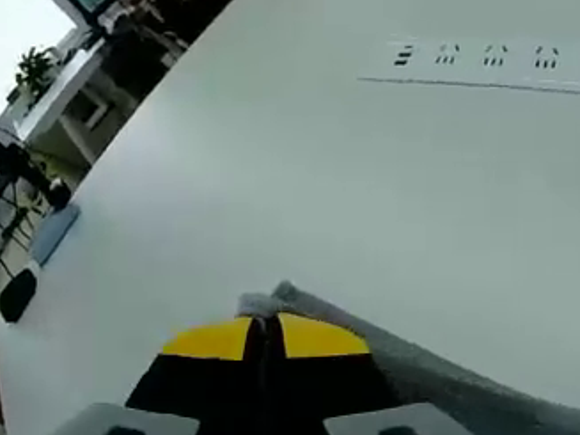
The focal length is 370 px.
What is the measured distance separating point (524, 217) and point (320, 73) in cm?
24.6

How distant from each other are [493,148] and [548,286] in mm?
94

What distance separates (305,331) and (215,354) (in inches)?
1.09

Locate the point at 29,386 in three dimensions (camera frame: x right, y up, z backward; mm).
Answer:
(-307, -228, -347)

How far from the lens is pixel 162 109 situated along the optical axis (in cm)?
53.9

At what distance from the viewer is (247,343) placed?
96 mm

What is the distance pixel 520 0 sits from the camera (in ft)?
0.784

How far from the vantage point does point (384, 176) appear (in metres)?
0.245

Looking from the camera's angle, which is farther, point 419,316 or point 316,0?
point 316,0

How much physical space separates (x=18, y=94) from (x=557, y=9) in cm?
356.4

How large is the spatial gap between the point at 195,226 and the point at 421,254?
205 mm

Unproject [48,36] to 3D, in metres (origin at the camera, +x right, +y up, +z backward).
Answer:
(-2.742, 1.959, -3.235)

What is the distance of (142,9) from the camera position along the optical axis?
176.0cm

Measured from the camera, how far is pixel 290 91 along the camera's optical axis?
0.363m

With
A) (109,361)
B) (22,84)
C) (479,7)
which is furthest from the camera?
(22,84)

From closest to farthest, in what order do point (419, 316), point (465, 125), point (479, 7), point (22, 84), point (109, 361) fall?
point (419, 316) < point (465, 125) < point (479, 7) < point (109, 361) < point (22, 84)

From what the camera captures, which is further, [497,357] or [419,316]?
[419,316]

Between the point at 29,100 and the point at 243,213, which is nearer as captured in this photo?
the point at 243,213

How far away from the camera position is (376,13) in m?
0.350

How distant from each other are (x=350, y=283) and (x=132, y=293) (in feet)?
0.717

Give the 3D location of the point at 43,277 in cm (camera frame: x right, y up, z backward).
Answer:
(-36.7, -10.9, -47.7)

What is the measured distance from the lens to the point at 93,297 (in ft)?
1.210

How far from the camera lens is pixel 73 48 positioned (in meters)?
2.521
